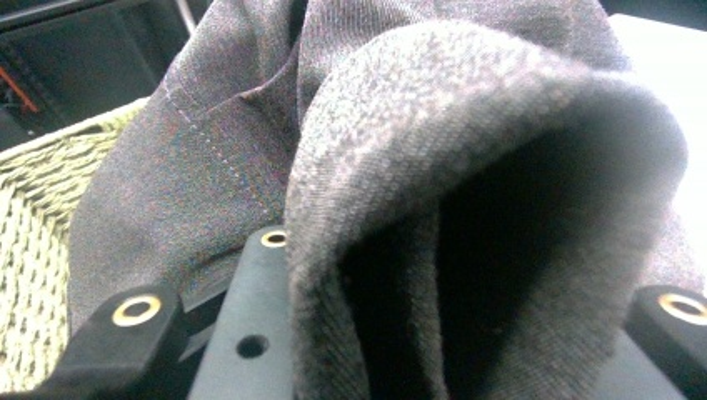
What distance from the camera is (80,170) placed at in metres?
0.277

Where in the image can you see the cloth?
(401, 150)

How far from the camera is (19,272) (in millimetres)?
218
